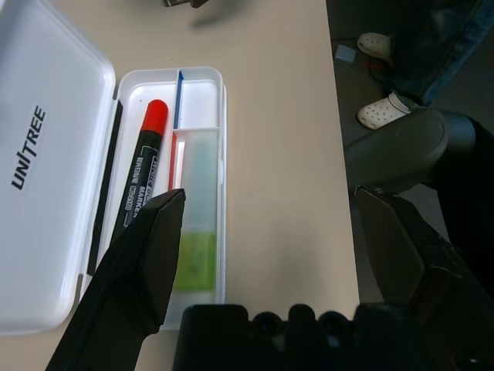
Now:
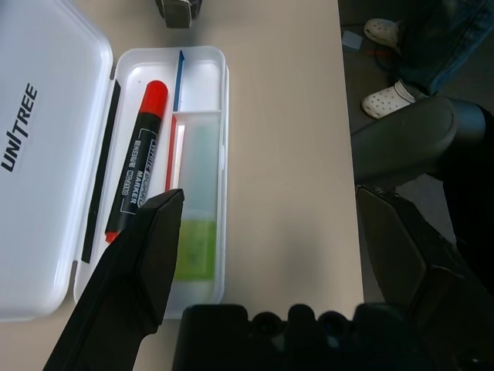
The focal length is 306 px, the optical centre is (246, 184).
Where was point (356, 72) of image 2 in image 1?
[351, 84]
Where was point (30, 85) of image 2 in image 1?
[39, 107]
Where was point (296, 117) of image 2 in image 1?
[291, 132]
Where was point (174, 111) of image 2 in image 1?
[175, 129]
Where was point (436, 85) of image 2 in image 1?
[429, 95]
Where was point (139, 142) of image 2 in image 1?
[141, 159]
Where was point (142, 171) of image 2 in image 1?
[144, 187]
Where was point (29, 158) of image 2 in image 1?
[37, 176]
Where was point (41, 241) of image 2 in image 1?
[48, 256]
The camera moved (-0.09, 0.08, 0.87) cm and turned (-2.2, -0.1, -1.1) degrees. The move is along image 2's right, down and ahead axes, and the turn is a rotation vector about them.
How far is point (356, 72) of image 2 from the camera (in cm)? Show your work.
Same point in image 1: (351, 84)
Lens distortion: small
With the camera's turn undone = (351, 84) rotated by (2.2, 0.1, 1.1) degrees = (355, 73)
Disparity in x = 355 - 356 = -1 px, too small to triangulate
Depth ≈ 115.9 cm
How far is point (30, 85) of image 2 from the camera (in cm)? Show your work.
Same point in image 1: (39, 107)
Lens distortion: small
With the camera's turn undone = (39, 107) rotated by (2.2, 0.1, 1.1) degrees = (39, 90)
Disparity in x = 39 - 30 = 9 px, too small to triangulate
Depth ≈ 17.9 cm
